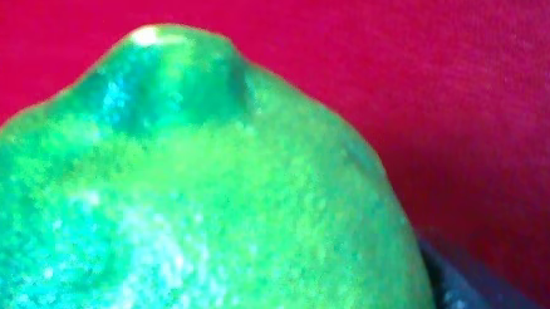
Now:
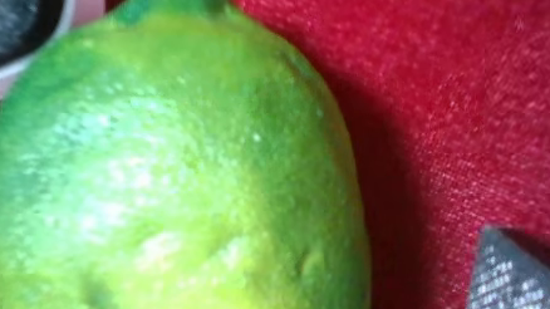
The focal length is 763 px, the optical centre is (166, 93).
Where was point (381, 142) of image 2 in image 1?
out of view
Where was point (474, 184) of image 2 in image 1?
out of view
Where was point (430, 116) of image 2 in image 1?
out of view
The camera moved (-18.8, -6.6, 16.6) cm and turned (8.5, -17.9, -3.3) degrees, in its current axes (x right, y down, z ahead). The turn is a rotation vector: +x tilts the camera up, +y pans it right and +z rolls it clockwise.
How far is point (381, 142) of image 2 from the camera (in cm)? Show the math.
Same point in image 1: out of view, so can't triangulate
Depth by eye ≈ 14.6 cm
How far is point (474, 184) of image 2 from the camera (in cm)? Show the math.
Same point in image 1: out of view, so can't triangulate
Depth by eye ≈ 14.2 cm
